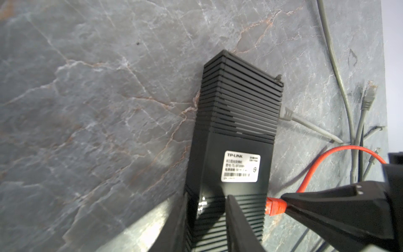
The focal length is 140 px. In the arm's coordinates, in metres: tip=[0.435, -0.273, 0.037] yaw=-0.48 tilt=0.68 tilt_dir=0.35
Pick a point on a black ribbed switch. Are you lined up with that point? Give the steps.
Black ribbed switch: at (235, 121)
Going straight down, the gripper lands at: (202, 206)
Gap right in the picture ≈ 0.021 m
Gap up in the picture ≈ 0.053 m
Picture right, in the arm's axes = (cos(yaw), sin(yaw)) = (cos(-0.48), sin(-0.48)) = (0.887, -0.462)
Picture up, in the arm's axes = (-sin(yaw), cos(yaw)) = (0.462, 0.887)
Move = gap right * picture right + gap up * picture up = 0.021 * (0.887, -0.462) + 0.053 * (0.462, 0.887) = (0.043, 0.037) m
Goal = tip + move = (0.435, -0.273) + (0.043, 0.037) = (0.478, -0.236) m
Length of the move = sqrt(0.043^2 + 0.037^2) = 0.057 m
Lined up (within 0.02 m)? 0.057 >= 0.02, so no
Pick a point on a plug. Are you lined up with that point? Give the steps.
Plug: at (275, 207)
Going straight down, the gripper lands at: (202, 206)
Gap right in the picture ≈ 0.079 m
Gap up in the picture ≈ -0.022 m
Picture right, in the arm's axes = (cos(yaw), sin(yaw)) = (cos(-0.48), sin(-0.48)) = (0.887, -0.462)
Picture up, in the arm's axes = (-sin(yaw), cos(yaw)) = (0.462, 0.887)
Move = gap right * picture right + gap up * picture up = 0.079 * (0.887, -0.462) + (-0.022) * (0.462, 0.887) = (0.060, -0.056) m
Goal = tip + move = (0.435, -0.273) + (0.060, -0.056) = (0.495, -0.329) m
Length of the move = sqrt(0.060^2 + (-0.056)^2) = 0.082 m
Lined up (within 0.02 m)? 0.082 >= 0.02, so no
